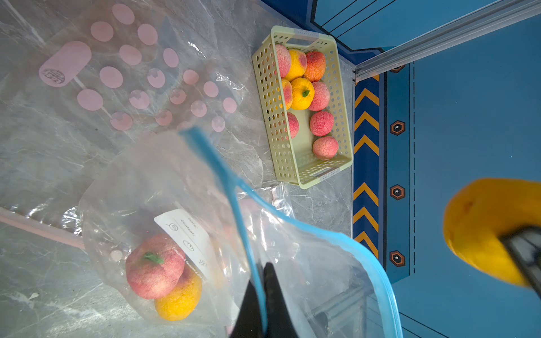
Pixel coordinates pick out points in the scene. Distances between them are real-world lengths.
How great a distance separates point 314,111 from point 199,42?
32.1 centimetres

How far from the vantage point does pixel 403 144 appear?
1.992 ft

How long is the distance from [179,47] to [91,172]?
228 millimetres

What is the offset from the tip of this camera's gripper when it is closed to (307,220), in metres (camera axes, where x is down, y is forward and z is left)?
(0.089, 0.423, -0.117)

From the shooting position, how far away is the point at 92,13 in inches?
10.21

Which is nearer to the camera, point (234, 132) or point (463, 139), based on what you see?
point (234, 132)

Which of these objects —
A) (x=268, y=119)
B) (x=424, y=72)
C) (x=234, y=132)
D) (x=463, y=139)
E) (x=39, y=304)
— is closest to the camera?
(x=39, y=304)

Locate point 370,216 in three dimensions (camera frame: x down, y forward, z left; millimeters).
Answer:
(169, 676, -378)

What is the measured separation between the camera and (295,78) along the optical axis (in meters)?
0.436

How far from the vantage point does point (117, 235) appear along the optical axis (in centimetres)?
27.2

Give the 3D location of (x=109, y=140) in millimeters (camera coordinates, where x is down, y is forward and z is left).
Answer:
(-34, 271, 222)

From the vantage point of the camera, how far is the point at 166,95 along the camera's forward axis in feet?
1.022

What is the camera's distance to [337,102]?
1.610 feet

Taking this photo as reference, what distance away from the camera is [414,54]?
579 mm

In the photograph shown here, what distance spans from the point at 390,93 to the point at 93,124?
2.586 feet

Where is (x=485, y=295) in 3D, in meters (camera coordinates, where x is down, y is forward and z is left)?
(0.289, 0.453, -0.529)

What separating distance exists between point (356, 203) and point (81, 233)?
2.481 ft

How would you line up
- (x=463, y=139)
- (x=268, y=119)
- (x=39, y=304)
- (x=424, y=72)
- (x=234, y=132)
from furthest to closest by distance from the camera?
1. (x=424, y=72)
2. (x=463, y=139)
3. (x=268, y=119)
4. (x=234, y=132)
5. (x=39, y=304)

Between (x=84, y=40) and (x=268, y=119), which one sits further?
(x=268, y=119)

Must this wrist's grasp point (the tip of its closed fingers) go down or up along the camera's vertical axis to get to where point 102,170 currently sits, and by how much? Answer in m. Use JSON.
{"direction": "up", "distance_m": 0.044}

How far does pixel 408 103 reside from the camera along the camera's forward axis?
1.976ft

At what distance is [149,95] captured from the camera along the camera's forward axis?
11.67 inches

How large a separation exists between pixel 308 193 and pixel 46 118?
1.639ft

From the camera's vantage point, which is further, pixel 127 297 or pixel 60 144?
pixel 127 297

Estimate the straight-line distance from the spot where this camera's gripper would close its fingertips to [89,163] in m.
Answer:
0.295

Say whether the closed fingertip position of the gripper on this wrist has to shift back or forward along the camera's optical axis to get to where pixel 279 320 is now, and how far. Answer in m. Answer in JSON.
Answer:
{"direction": "back", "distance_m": 0.034}

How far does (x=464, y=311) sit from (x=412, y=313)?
124mm
